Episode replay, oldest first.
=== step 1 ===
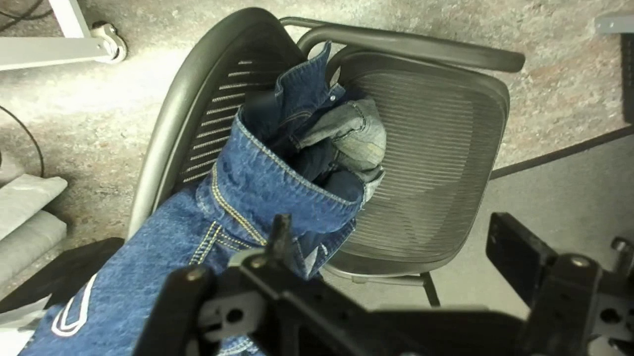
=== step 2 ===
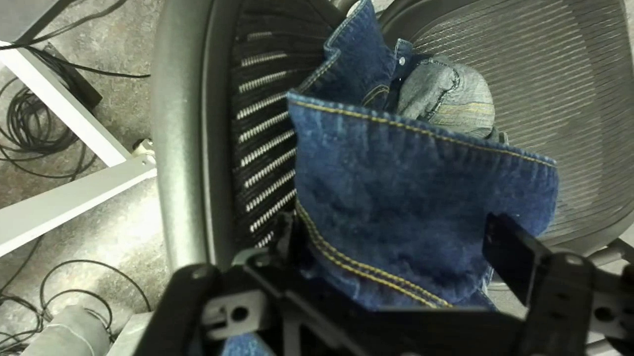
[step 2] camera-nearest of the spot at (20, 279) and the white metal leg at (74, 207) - the white metal leg at (74, 207)
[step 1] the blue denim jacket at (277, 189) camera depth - 0.28 m
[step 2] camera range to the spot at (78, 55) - 1.04 m
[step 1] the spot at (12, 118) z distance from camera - 1.19 m
